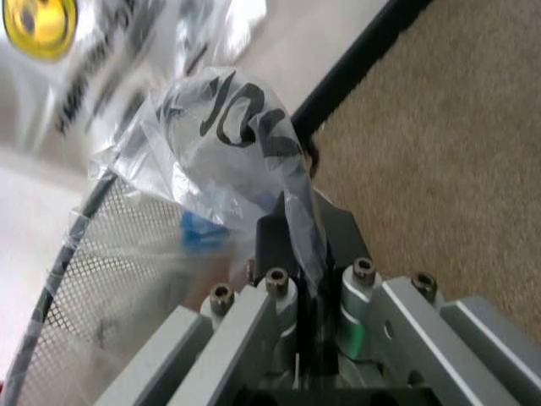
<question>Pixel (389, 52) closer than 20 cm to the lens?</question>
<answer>no</answer>
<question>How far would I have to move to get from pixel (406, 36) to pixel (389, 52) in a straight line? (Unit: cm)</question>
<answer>2.7 cm</answer>
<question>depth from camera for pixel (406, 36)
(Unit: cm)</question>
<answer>40.1 cm</answer>
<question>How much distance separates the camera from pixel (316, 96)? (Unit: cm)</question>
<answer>43.0 cm</answer>
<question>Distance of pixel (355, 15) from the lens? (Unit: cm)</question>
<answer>37.9 cm</answer>
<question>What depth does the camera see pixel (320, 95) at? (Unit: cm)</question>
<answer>43.0 cm</answer>
